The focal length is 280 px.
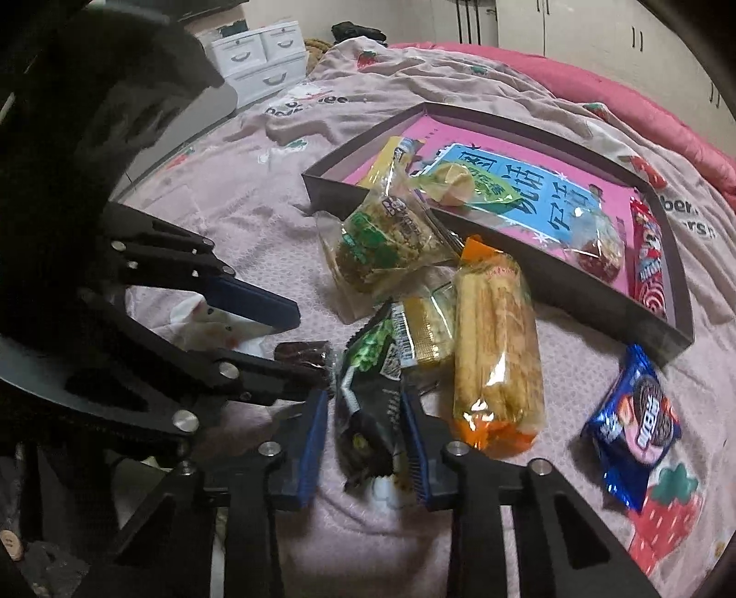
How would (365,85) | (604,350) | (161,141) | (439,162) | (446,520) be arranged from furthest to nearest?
(161,141), (365,85), (439,162), (604,350), (446,520)

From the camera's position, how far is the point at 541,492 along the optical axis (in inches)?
2.15

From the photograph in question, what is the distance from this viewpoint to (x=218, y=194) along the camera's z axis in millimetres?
262

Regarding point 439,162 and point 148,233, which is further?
point 439,162

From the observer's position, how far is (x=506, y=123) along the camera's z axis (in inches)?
9.40

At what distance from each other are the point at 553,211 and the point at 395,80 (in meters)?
0.39

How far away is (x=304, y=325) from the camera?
16.1cm

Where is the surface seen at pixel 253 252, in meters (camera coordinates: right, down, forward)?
(-0.081, -0.050, 0.189)

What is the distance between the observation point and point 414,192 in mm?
144

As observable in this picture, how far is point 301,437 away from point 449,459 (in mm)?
47

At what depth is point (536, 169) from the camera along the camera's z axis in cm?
21.5

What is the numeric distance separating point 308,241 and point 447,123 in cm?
25.2

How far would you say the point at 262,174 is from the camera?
0.860ft

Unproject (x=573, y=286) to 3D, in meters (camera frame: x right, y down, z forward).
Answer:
(0.116, -0.020, 0.125)

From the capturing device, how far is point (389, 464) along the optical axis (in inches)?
3.32

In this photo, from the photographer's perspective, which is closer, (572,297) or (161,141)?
(572,297)

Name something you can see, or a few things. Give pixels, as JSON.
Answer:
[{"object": "blue cookie packet", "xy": [637, 423]}]

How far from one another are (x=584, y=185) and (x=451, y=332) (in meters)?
0.25
